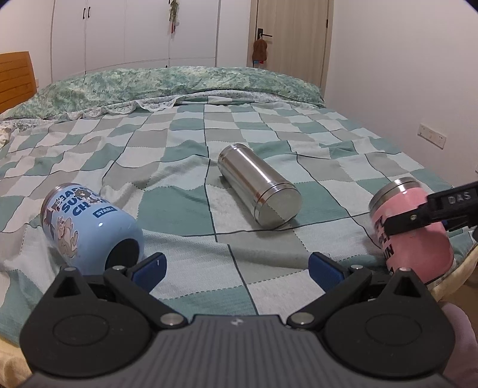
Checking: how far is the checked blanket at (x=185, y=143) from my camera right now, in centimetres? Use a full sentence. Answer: The camera's distance to the checked blanket comes out to 49.8 cm.
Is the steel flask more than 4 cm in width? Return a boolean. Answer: true
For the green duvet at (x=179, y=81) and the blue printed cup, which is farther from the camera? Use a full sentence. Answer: Between the blue printed cup and the green duvet, the one that lies farther from the camera is the green duvet.
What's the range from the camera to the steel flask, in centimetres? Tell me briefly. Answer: The steel flask sits 27.4 cm from the camera.
